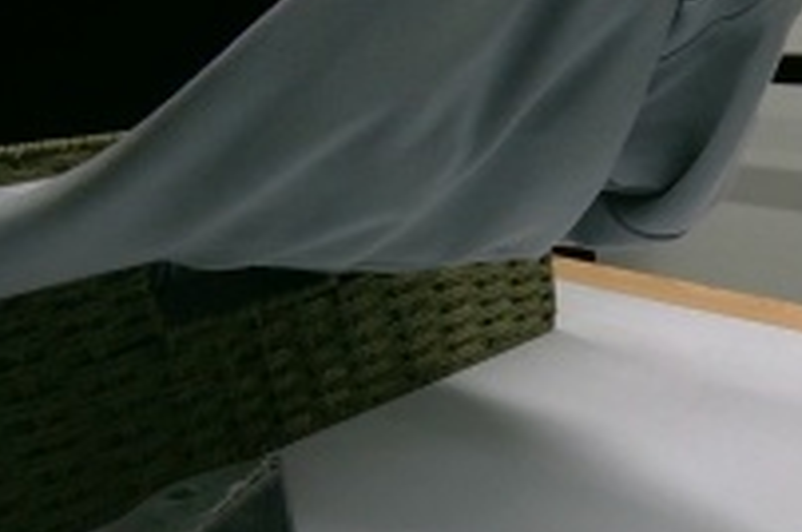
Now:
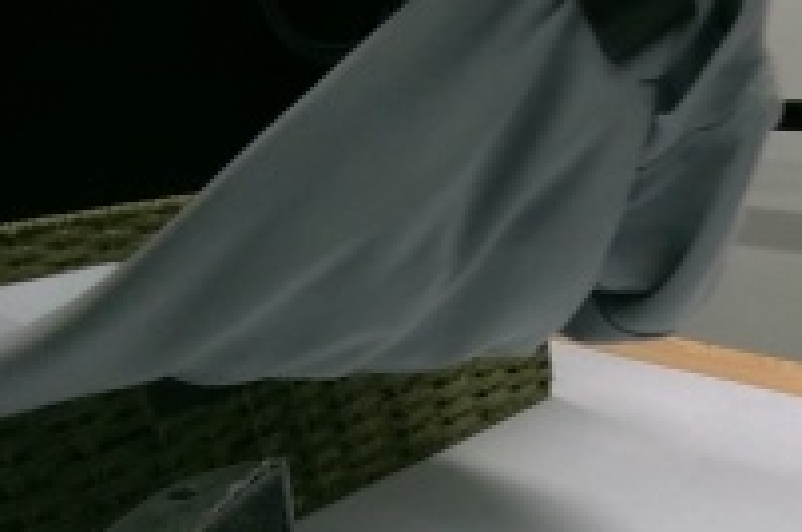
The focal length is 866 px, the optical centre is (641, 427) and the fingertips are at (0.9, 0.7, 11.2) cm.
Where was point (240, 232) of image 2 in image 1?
[261, 95]
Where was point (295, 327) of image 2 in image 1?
[309, 204]
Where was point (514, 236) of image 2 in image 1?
[532, 123]
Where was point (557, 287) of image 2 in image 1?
[572, 180]
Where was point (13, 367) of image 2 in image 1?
[28, 230]
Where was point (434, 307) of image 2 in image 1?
[448, 193]
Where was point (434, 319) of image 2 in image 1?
[448, 206]
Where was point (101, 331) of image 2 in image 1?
[114, 197]
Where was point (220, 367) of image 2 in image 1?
[232, 244]
